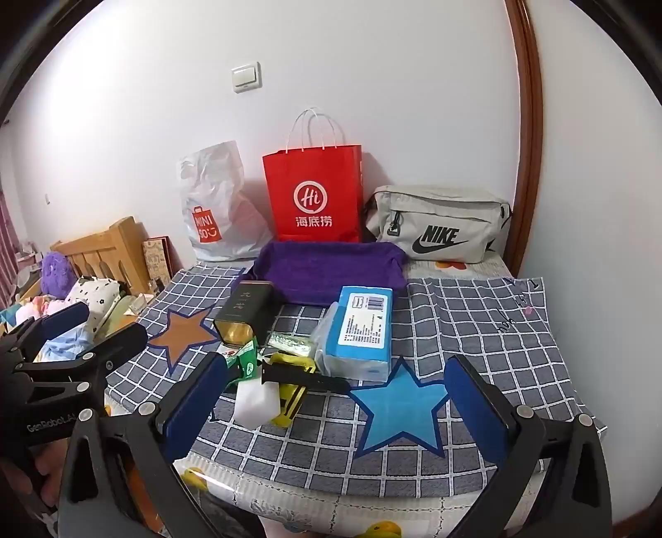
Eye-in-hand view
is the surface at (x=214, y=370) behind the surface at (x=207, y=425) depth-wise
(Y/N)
N
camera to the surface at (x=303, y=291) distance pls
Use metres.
Around 0.486 meters.
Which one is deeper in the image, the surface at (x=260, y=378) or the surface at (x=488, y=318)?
My answer is the surface at (x=488, y=318).
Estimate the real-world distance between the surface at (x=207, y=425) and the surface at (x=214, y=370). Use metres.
It comes to 0.288 meters.
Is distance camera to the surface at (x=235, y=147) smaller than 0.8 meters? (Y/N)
Y
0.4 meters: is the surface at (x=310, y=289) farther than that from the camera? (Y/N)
Y
